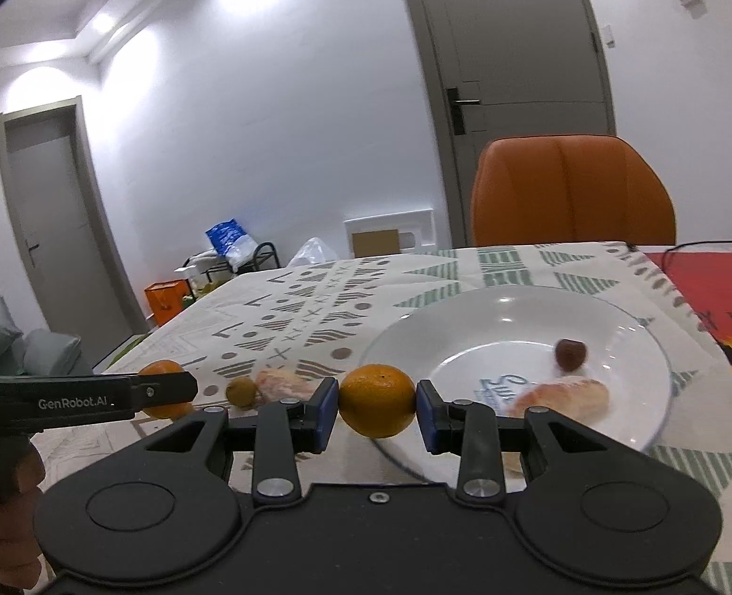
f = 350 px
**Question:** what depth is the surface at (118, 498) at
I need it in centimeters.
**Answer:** 4.4 cm.

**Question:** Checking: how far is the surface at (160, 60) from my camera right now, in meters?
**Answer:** 1.648 m.

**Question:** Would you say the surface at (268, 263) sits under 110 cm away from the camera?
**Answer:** No.

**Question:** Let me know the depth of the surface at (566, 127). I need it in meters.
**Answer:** 1.299 m.

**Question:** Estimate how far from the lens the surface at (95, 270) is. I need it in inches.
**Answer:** 84.1 in.

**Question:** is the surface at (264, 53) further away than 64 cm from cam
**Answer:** Yes.

